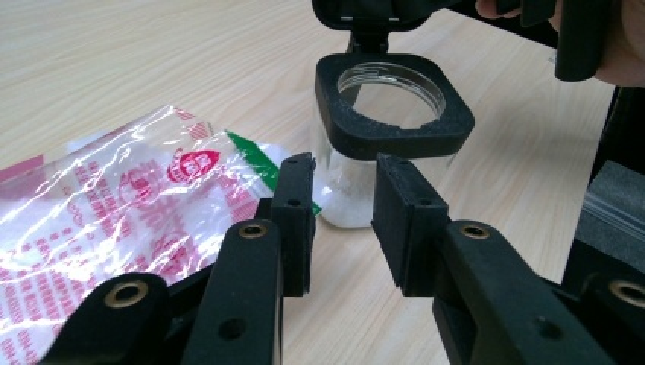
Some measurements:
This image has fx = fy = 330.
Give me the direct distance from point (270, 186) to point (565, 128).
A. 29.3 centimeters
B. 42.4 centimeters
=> A.
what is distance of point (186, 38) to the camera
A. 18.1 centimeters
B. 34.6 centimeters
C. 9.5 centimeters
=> B.
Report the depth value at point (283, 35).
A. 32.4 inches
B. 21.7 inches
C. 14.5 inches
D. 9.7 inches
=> C.
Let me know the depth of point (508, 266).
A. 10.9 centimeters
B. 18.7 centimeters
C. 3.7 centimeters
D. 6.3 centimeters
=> D.
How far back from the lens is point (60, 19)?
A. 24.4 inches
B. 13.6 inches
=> B.
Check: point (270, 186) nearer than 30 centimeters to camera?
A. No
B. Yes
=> B.
